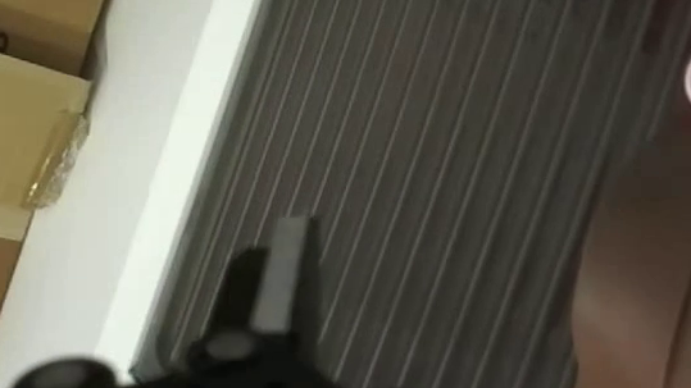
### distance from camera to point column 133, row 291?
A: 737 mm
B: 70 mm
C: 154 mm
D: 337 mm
D

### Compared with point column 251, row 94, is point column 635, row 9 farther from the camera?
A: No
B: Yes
A

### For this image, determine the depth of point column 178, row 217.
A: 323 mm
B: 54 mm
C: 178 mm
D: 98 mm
A

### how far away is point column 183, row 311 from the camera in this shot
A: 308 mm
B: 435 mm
A

